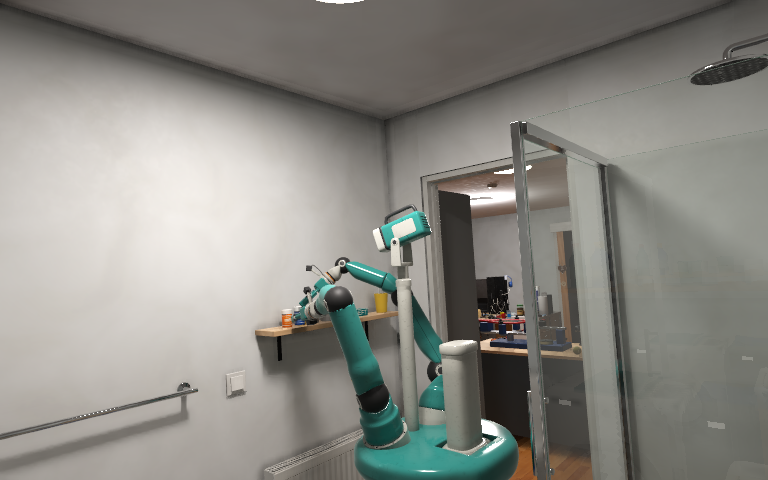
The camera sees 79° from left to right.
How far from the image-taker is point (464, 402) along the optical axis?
1489mm

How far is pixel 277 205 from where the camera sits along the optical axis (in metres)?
2.144

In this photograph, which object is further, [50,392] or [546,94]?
[546,94]

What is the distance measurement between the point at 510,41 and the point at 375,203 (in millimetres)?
1115

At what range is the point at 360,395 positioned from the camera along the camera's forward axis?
151.1cm

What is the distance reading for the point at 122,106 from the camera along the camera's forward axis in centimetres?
167.8

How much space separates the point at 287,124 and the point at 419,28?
802mm

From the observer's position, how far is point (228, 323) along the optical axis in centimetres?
191.2

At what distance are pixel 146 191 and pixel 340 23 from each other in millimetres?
928

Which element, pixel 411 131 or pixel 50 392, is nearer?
pixel 50 392

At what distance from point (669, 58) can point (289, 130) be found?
1614 mm

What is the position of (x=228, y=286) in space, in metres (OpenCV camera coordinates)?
(-0.638, 0.191, 1.926)

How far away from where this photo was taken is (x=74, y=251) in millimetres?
1528

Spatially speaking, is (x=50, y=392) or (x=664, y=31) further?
(x=664, y=31)

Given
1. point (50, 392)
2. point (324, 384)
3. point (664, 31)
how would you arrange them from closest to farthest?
point (50, 392)
point (664, 31)
point (324, 384)

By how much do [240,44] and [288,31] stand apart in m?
0.211

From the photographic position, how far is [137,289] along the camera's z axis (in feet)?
5.453

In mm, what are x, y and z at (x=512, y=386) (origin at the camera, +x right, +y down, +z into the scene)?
(1102, 1256, 4025)

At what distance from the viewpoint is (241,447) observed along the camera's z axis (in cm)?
190.7

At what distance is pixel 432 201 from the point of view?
2591 millimetres

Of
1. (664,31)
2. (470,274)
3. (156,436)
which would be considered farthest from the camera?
(470,274)

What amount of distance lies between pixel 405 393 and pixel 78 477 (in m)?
1.078

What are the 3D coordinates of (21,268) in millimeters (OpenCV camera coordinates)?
(-1096, 86, 1420)
